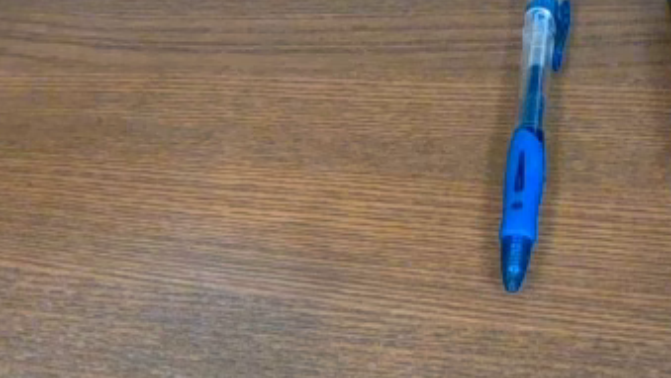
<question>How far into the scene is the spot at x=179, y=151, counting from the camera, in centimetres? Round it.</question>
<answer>25</answer>
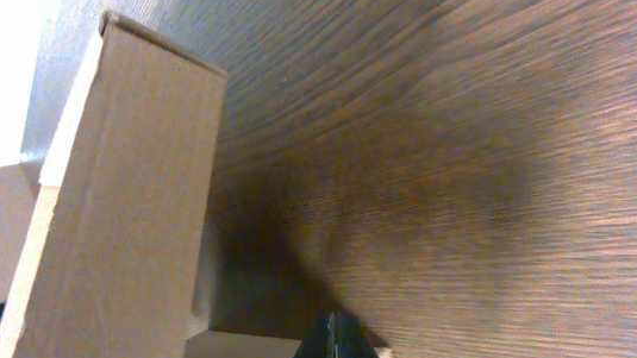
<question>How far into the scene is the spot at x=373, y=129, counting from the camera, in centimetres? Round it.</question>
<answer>14</answer>
